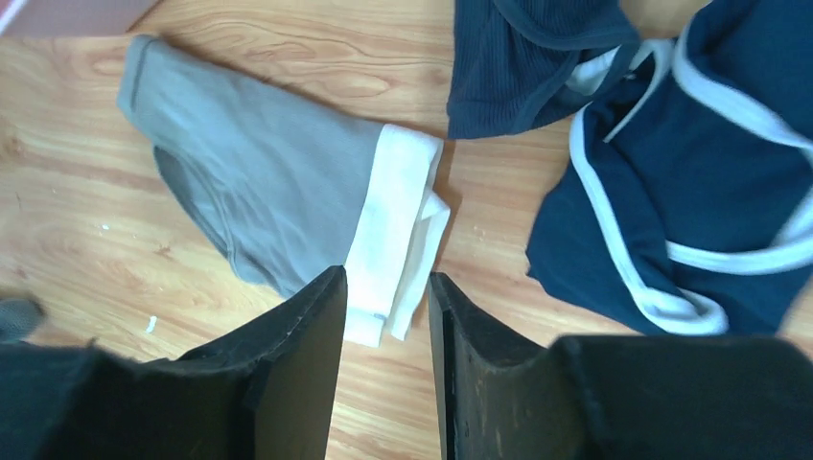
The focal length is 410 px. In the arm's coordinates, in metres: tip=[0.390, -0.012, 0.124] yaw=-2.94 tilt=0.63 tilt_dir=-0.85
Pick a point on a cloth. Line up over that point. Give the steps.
Cloth: pixel (300, 181)
Spot straight below the gripper: (458, 199)
Error right in the image ~ -0.095 m
Error up in the image ~ 0.009 m
Image right, in the arm's axes = (cos(yaw), sin(yaw)) = (cos(-2.94), sin(-2.94)) = (-0.980, -0.200)
Image up, in the arm's axes = (-sin(yaw), cos(yaw)) = (0.200, -0.980)
Move = error right * image right + error up * image up = -0.095 * (-0.980, -0.200) + 0.009 * (0.200, -0.980) = (0.095, 0.010) m
New position = tip + move = (0.390, -0.012) + (0.095, 0.010) = (0.485, -0.002) m
Length of the move = sqrt(0.095**2 + 0.010**2) = 0.096 m
Lined up to begin with (within 0.02 m)? 0.096 >= 0.02, so no
